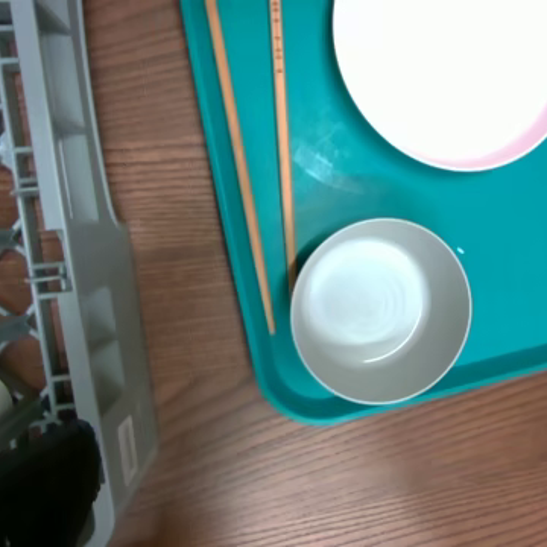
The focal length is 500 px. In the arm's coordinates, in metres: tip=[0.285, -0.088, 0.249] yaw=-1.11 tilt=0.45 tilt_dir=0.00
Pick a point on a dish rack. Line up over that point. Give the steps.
Dish rack: pixel (46, 104)
Spot straight below the gripper: (257, 302)
Error right in the image: about -0.101 m
Error up in the image: about 0.103 m
Image right, in the arm's axes = (cos(yaw), sin(yaw)) = (cos(-1.11), sin(-1.11)) = (0.445, -0.896)
Image up, in the arm's axes = (-sin(yaw), cos(yaw)) = (0.896, 0.445)
Move = error right * image right + error up * image up = -0.101 * (0.445, -0.896) + 0.103 * (0.896, 0.445) = (0.047, 0.136) m
Goal = tip + move = (0.285, -0.088) + (0.047, 0.136) = (0.332, 0.048) m
Length of the move = sqrt(0.047^2 + 0.136^2) = 0.144 m
Lined up before moving (within 0.02 m)? 0.144 >= 0.02, so no
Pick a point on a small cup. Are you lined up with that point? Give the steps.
Small cup: pixel (383, 301)
Spot straight below the gripper: (257, 302)
Error right in the image: about 0.090 m
Error up in the image: about 0.000 m
Image right, in the arm's axes = (cos(yaw), sin(yaw)) = (cos(-1.11), sin(-1.11)) = (0.445, -0.896)
Image up, in the arm's axes = (-sin(yaw), cos(yaw)) = (0.896, 0.445)
Move = error right * image right + error up * image up = 0.090 * (0.445, -0.896) + 0.000 * (0.896, 0.445) = (0.040, -0.081) m
Goal = tip + move = (0.285, -0.088) + (0.040, -0.081) = (0.325, -0.169) m
Length of the move = sqrt(0.040^2 + (-0.081)^2) = 0.090 m
Lined up (within 0.02 m)? 0.090 >= 0.02, so no
